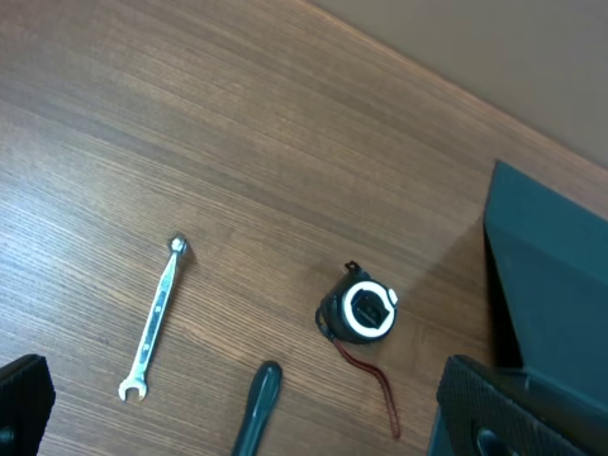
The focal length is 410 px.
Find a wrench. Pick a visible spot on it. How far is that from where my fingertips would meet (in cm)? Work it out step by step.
Where the fingertips would meet: at (244, 375), depth ~ 9.5 cm
Wrench: at (134, 381), depth ~ 30.4 cm
Forward = object depth - fingertip depth = 30.4 - 9.5 = 20.9 cm
Right of the fingertips ~ -8.3 cm
Down from the fingertips ~ 7.9 cm
Total distance = sqrt(forward**2 + right**2 + down**2) = sqrt(20.9**2 + (-8.3)**2 + 7.9**2) = 23.8 cm
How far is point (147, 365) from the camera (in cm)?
31.2
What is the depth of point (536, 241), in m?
0.43
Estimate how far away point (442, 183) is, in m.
0.43
